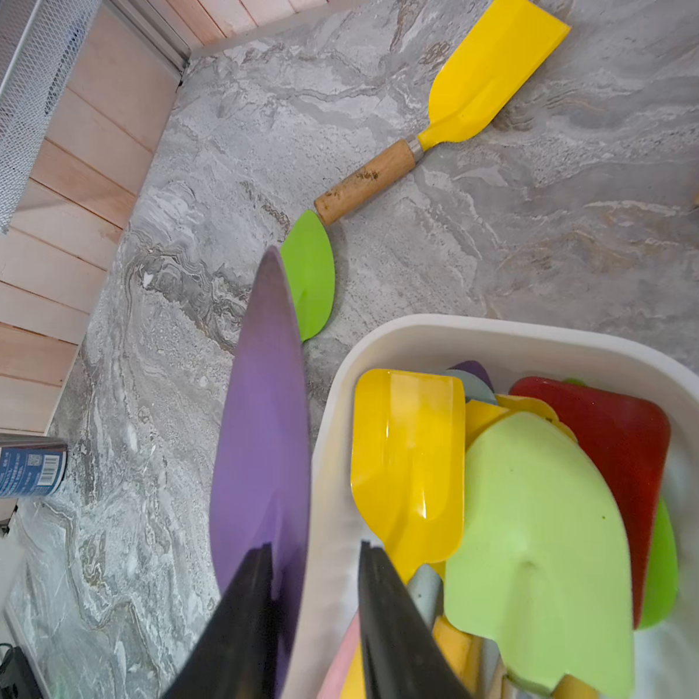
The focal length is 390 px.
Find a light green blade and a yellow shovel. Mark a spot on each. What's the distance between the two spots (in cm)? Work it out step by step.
Light green blade: pixel (308, 253), depth ≈ 32.5 cm
Yellow shovel: pixel (514, 37), depth ≈ 25.9 cm
Offset across the image ≈ 18.3 cm
Depth offset = 32.5 - 25.9 = 6.6 cm
Straight-line distance = √(offset across the image² + depth offset²) = √(18.3² + 6.6²) = 19.5 cm
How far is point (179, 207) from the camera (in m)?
0.477
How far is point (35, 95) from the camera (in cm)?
42.4
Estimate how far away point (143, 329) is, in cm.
45.4
